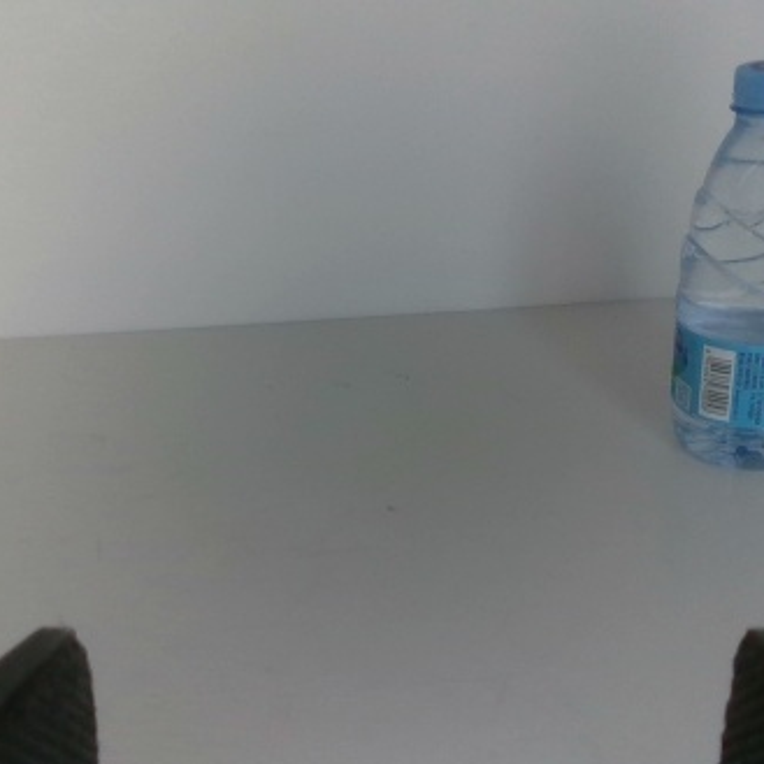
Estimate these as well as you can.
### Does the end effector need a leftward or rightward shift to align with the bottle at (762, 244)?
I'm going with right.

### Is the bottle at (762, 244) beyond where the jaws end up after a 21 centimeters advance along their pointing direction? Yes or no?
yes

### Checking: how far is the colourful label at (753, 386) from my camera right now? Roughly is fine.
It's roughly 42 centimeters from the lens.

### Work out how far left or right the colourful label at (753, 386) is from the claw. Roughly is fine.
It's 15 centimeters right.

